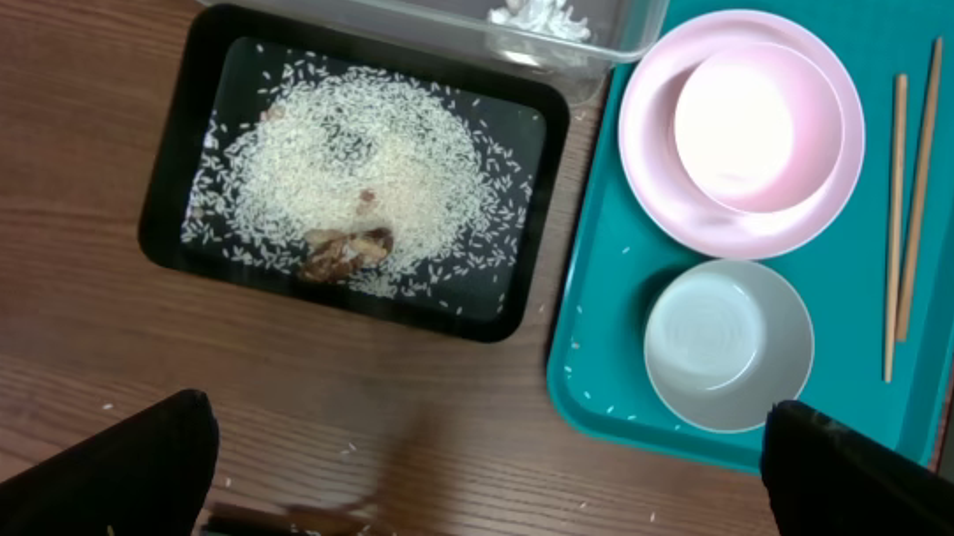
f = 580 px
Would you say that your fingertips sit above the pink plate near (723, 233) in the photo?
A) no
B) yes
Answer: A
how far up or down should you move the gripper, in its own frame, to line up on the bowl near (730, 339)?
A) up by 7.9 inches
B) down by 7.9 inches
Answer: B
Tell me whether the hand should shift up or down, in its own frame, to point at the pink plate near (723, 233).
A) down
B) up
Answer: A
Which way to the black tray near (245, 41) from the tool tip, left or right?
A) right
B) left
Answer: B
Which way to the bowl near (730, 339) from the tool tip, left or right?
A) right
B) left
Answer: A
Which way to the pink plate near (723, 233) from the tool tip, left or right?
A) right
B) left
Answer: A
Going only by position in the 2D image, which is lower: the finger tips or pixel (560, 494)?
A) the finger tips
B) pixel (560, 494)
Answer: B
